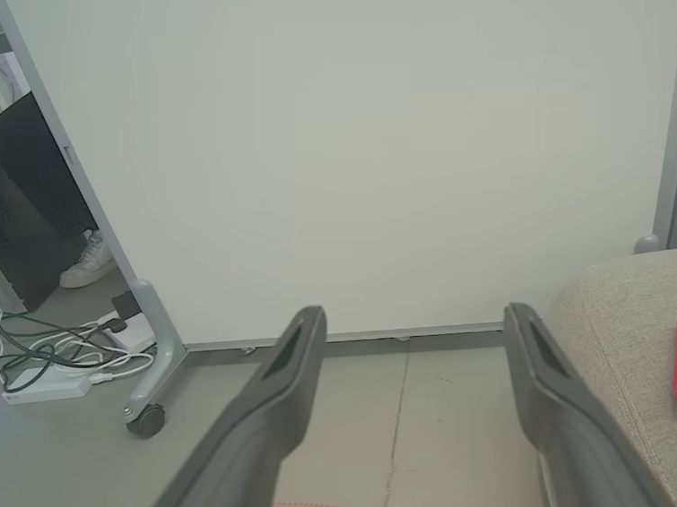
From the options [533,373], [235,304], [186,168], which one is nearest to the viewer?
[533,373]

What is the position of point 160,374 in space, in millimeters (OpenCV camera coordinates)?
(-354, 247, 936)

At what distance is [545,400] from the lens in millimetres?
74

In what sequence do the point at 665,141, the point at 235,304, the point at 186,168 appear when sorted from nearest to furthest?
the point at 665,141, the point at 186,168, the point at 235,304

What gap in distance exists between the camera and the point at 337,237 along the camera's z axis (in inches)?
32.05

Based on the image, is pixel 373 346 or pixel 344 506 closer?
pixel 344 506

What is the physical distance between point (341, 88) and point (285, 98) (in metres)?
0.089

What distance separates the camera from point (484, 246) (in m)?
0.768

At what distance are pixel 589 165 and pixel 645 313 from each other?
38.4cm

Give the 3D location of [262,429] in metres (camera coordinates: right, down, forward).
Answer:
(-0.013, 0.030, 0.077)

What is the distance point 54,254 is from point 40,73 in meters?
1.022

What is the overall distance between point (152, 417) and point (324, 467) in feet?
1.209

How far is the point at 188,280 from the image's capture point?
92.2 cm

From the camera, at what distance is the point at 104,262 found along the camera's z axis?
168.4cm

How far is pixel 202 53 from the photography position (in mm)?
710

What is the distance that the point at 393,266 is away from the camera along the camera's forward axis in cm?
82.0

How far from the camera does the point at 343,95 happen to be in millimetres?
696

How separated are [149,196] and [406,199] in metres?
0.456

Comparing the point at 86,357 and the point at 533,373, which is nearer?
the point at 533,373

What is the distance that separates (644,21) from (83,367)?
131.0 cm

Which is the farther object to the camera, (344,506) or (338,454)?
(338,454)

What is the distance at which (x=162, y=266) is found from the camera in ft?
3.004

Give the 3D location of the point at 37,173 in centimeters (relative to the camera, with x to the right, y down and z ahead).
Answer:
(-92.9, -24.7, 152.7)
